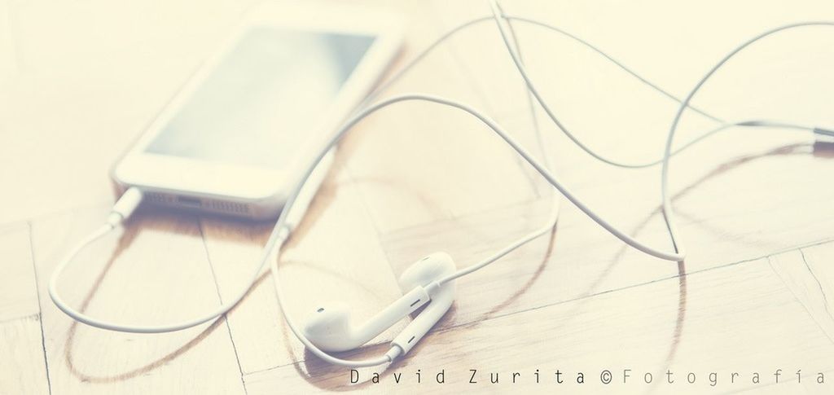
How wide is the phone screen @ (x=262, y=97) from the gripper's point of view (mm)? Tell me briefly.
In reality, the phone screen @ (x=262, y=97) is 45 mm wide.
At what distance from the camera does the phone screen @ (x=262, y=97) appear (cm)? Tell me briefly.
The phone screen @ (x=262, y=97) sits 51.2 cm from the camera.
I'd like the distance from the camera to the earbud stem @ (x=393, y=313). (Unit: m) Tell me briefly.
In camera coordinates, the earbud stem @ (x=393, y=313) has a depth of 0.423 m.
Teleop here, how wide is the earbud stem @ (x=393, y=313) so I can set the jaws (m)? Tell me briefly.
The earbud stem @ (x=393, y=313) has a width of 0.005 m.
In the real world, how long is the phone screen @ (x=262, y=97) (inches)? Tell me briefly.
The longest side of the phone screen @ (x=262, y=97) is approximately 3.6 in.
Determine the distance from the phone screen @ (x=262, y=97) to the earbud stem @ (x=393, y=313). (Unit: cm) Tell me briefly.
distance from the phone screen @ (x=262, y=97) to the earbud stem @ (x=393, y=313) is roughly 12.5 cm
